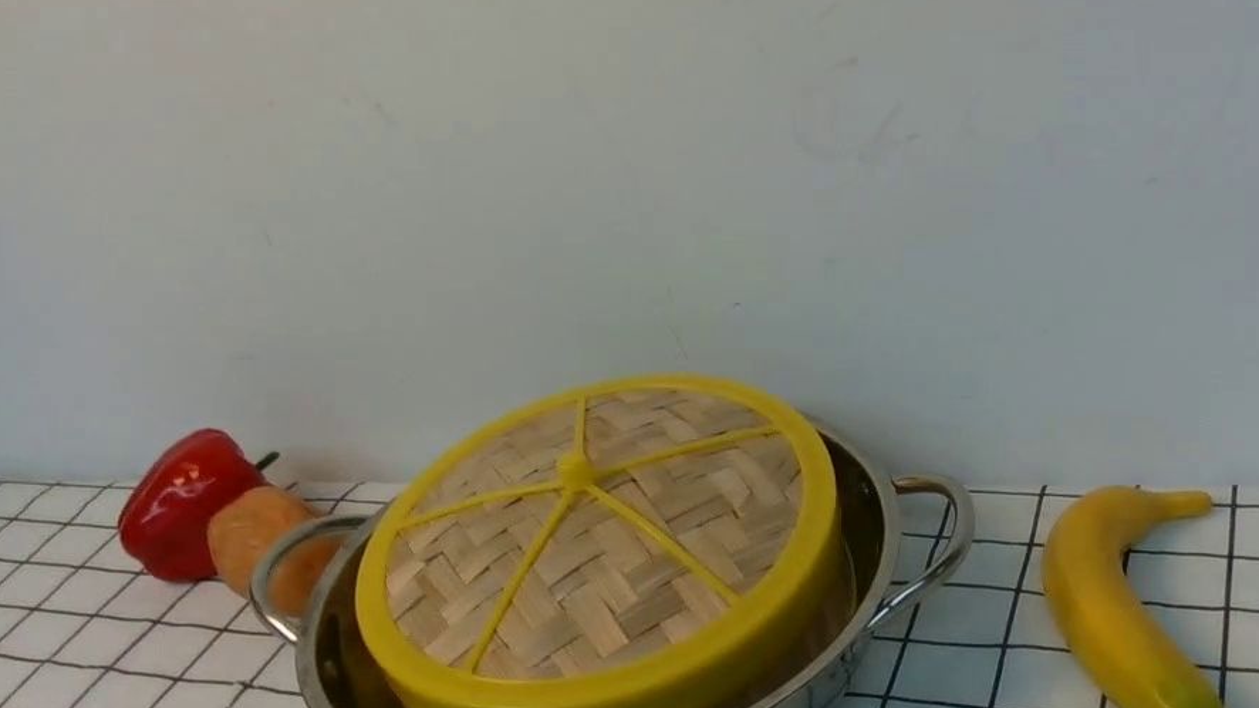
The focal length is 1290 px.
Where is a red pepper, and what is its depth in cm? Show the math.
Pixel: (205, 472)
Edge pixels: (150, 574), (228, 436)
Size in pixels = √((228 - 150)² + (574 - 436)²) = 159 px
True size ≈ 9.3 cm
Distance from the camera = focal length × true size / size in pixels = 1290 × 9.3 / 159 = 75.5 cm
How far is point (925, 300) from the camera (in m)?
0.658
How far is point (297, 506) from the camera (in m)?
0.738
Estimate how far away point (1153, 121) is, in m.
0.573
